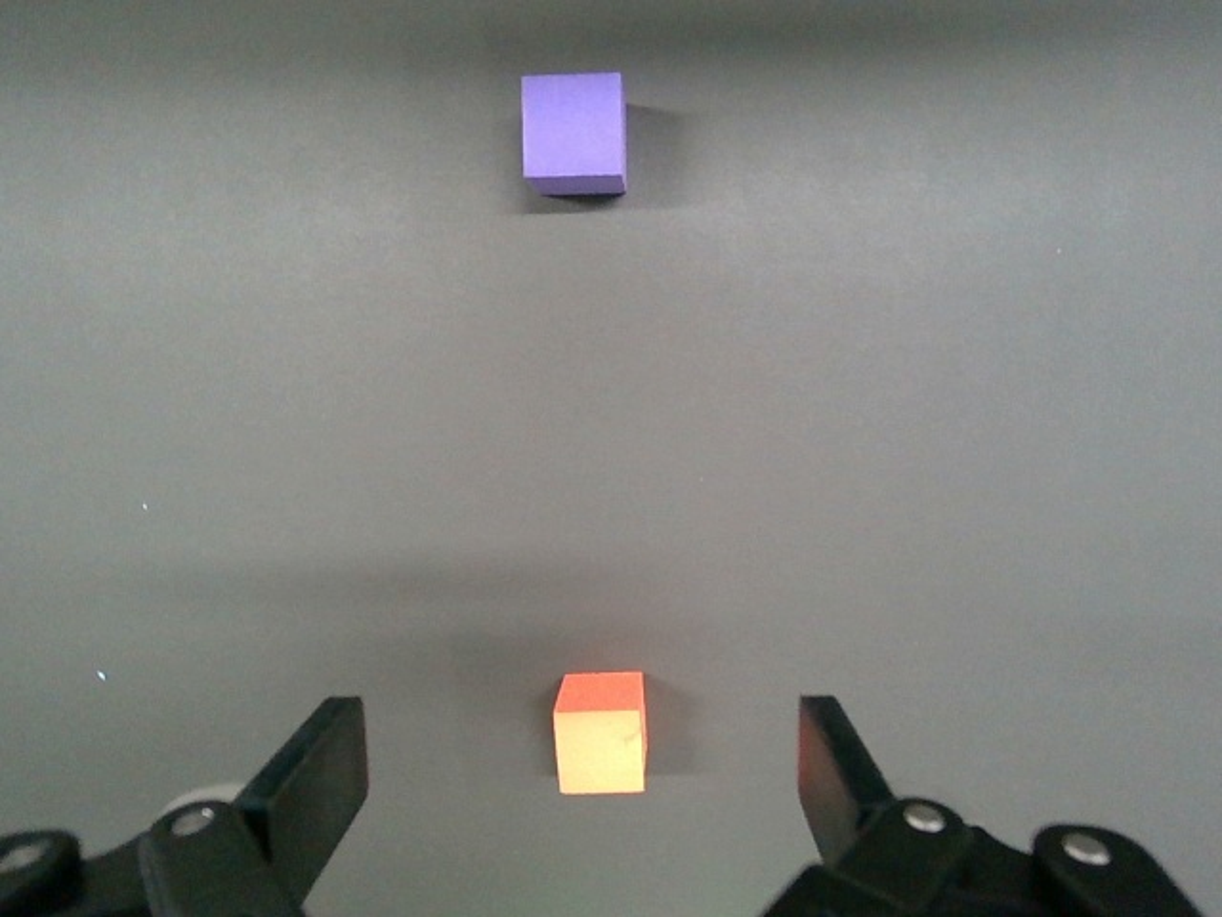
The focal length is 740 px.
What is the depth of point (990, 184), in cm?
49.4
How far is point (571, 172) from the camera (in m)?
0.456
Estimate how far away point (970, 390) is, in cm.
51.7
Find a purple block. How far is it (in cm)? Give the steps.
Location: (575, 113)
Edges: (524, 136), (625, 133)
Apparent span = sqrt((625 - 524)^2 + (136 - 133)^2) = 101 px
Physical span ≈ 6.2 cm
Distance = focal length * physical span / apparent span = 740 * 6.2 / 101 = 45.4 cm
